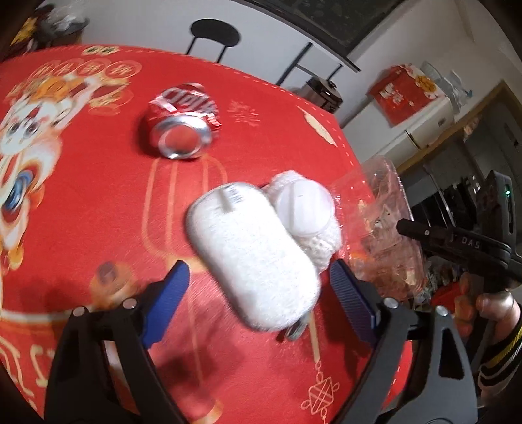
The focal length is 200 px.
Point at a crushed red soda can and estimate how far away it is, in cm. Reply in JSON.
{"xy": [181, 122], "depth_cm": 17.8}
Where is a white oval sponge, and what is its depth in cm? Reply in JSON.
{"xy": [254, 258], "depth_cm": 17.9}
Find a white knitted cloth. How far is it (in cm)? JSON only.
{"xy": [323, 241], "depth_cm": 21.2}
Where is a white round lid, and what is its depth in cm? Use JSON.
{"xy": [303, 209], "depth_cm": 21.7}
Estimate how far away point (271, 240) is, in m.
0.193
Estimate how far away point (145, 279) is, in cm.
14.6
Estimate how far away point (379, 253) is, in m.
0.215
